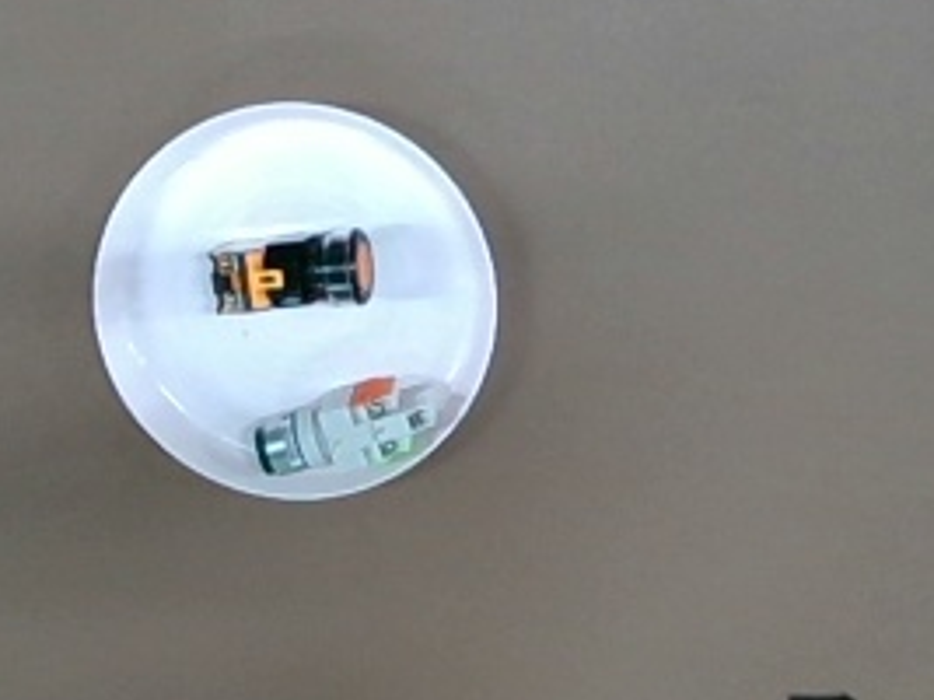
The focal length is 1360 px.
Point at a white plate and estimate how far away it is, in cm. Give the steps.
Position in the image: (253, 173)
Endpoints: (96, 301), (494, 301)
Span in pixels = 494 - 96 = 398 px
Physical span ≈ 18.2 cm
Distance = focal length · physical span / span in pixels = 1360 · 18.2 / 398 = 62.2 cm
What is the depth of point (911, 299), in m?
0.622
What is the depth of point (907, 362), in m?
0.626
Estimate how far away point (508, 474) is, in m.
0.641
